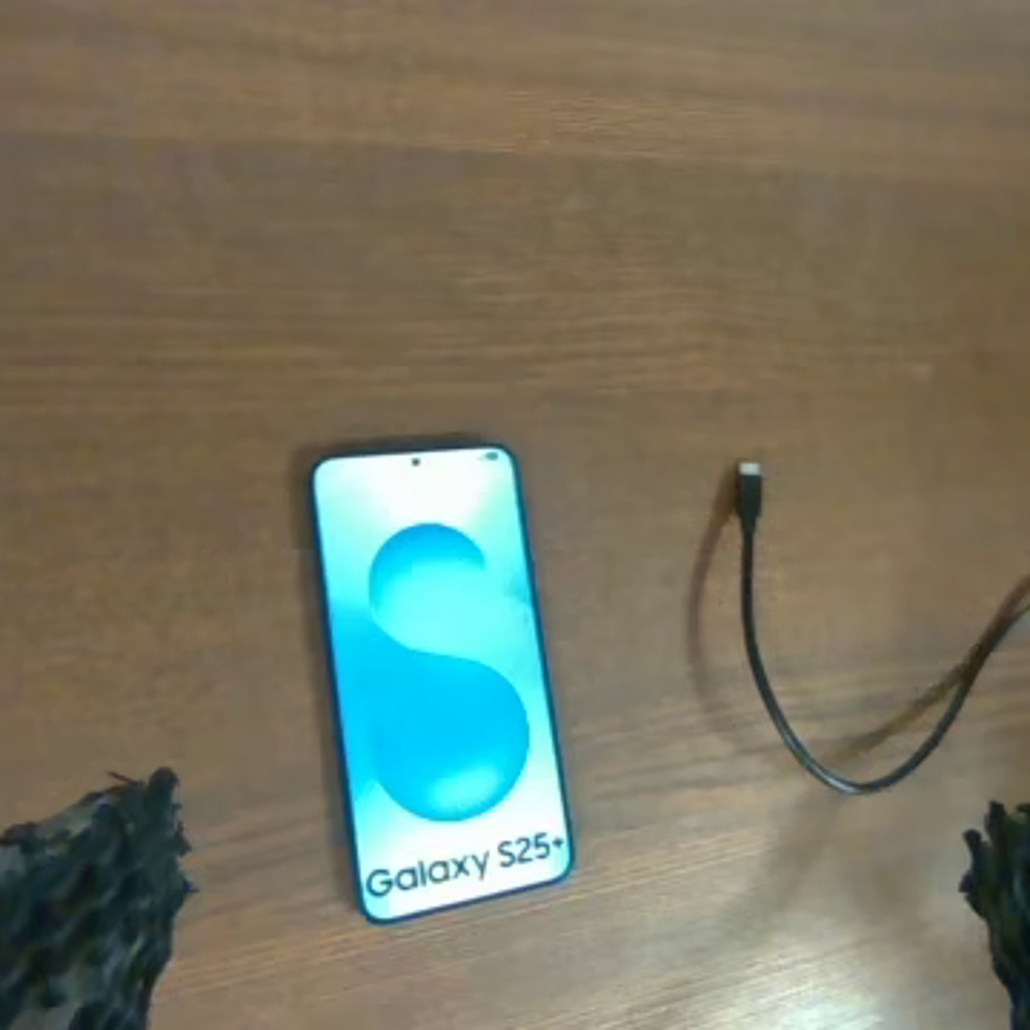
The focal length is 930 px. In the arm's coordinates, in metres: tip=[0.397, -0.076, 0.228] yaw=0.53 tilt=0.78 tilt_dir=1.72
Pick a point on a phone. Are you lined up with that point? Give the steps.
Phone: at (453, 759)
Where the gripper would land if it went straight down: (353, 783)
Gap right in the picture ≈ 0.032 m
Gap up in the picture ≈ 0.008 m
Picture right, in the arm's axes = (cos(yaw), sin(yaw)) = (cos(0.53), sin(0.53)) = (0.863, 0.506)
Picture up, in the arm's axes = (-sin(yaw), cos(yaw)) = (-0.506, 0.863)
Move = gap right × picture right + gap up × picture up = 0.032 × (0.863, 0.506) + 0.008 × (-0.506, 0.863) = (0.024, 0.023) m
Target = tip + move = (0.397, -0.076) + (0.024, 0.023) = (0.421, -0.053) m
Length of the move = √(0.024² + 0.023²) = 0.033 m
Lined up (within 0.02 m)? 0.033 ≥ 0.02, so no
